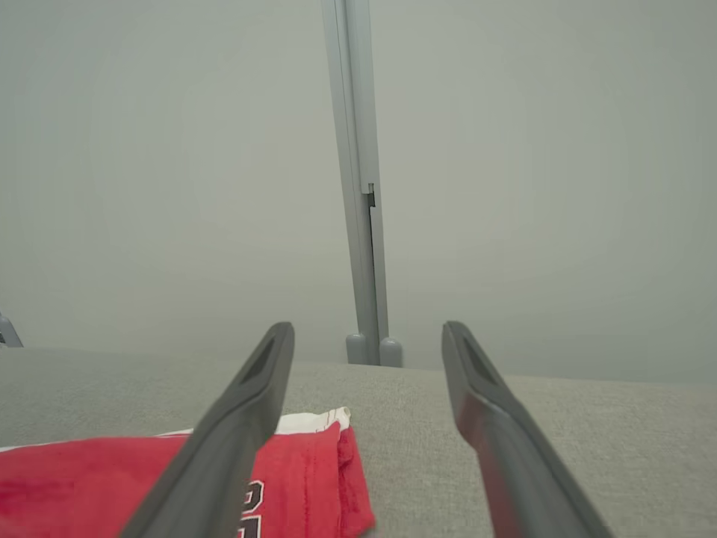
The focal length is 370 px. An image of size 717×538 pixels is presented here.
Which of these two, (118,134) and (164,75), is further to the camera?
(118,134)

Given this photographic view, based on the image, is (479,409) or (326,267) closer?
(479,409)

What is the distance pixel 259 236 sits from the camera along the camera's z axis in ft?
2.154

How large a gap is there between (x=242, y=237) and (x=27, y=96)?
49.0cm

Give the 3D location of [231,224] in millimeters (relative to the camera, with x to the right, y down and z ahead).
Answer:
(-226, -79, 665)

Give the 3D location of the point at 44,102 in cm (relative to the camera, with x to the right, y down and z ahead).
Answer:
(-57.9, -30.7, 68.6)

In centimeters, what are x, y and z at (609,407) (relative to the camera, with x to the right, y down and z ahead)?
(19.0, 10.5, 26.7)

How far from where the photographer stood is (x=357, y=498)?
194 mm

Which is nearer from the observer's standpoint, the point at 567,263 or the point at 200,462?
the point at 200,462

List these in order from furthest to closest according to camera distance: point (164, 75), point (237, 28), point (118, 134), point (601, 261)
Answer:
point (118, 134)
point (164, 75)
point (237, 28)
point (601, 261)

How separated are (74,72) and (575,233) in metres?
0.850

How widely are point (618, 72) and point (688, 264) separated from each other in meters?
0.259

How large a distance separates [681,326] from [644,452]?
385mm

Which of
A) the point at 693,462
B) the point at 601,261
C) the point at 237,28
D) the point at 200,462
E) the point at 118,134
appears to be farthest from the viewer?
the point at 118,134

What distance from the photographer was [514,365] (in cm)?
58.6

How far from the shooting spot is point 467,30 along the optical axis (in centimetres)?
46.3

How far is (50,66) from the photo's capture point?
0.657 metres

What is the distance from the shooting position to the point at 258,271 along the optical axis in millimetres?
683

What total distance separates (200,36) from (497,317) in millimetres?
621

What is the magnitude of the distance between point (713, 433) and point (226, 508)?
321 millimetres

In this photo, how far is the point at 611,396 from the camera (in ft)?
0.934

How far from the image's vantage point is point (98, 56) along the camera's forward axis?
62.7 centimetres

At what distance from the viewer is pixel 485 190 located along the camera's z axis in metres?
0.515
